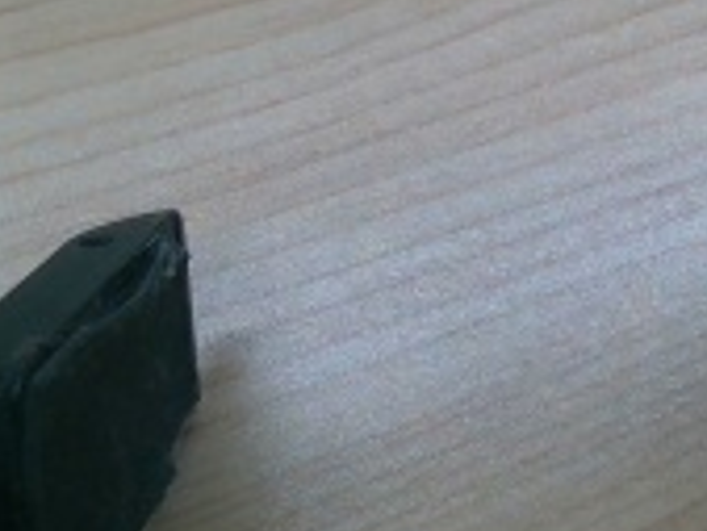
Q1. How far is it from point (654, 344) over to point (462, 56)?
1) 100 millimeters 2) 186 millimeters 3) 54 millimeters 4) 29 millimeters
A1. 3

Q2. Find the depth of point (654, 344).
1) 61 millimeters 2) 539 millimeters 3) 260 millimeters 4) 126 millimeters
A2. 4

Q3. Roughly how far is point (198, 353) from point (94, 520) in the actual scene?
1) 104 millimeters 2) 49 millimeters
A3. 2

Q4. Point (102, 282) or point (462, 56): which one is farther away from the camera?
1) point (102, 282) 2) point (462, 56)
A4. 2

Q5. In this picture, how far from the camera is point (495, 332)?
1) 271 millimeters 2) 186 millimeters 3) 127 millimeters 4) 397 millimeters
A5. 3

